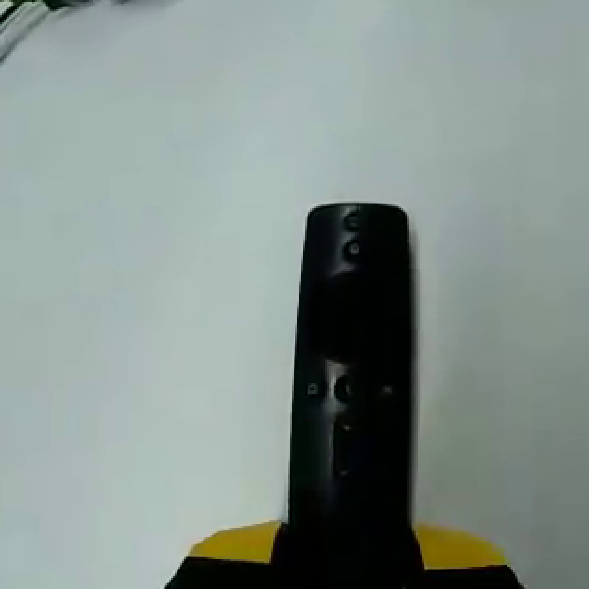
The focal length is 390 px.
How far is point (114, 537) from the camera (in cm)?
11.7
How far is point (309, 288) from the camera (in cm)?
12.1
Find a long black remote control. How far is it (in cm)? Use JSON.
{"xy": [348, 536], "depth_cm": 9.8}
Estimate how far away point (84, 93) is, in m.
0.176
